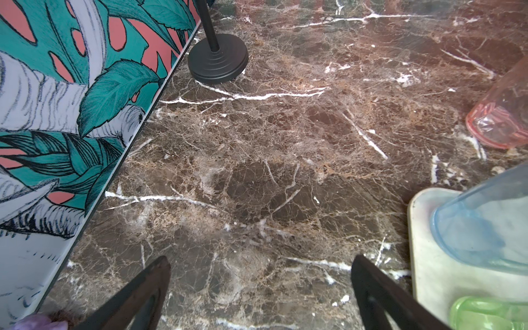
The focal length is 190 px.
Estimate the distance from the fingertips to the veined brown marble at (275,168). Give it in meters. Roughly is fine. 0.17
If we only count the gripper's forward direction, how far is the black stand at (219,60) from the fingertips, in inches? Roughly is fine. 12
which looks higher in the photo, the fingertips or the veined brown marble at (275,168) the veined brown marble at (275,168)
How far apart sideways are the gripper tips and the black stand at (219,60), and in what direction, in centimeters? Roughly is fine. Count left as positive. +7
